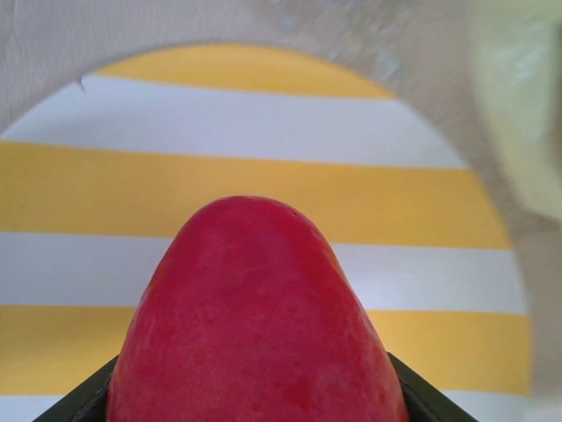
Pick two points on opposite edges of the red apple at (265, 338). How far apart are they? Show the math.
Physical span: about 5.2 cm
Endpoints: (126, 338), (378, 338)
Span in the image = 378 - 126 = 252 px
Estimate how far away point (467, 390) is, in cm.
17.0
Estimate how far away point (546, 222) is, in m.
0.19
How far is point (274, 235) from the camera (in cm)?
8.4
